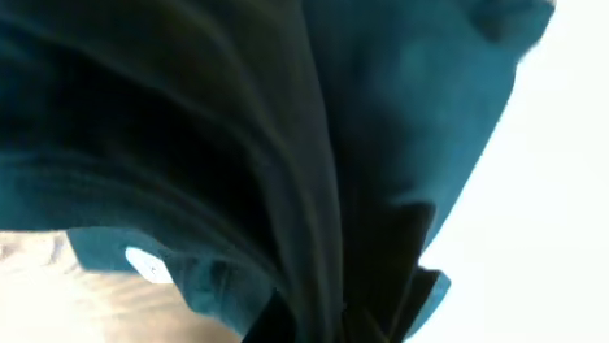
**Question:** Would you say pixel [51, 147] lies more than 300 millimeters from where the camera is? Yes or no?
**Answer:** no

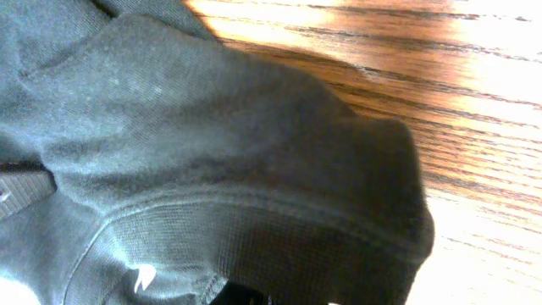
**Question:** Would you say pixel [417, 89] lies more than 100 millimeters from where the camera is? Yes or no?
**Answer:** no

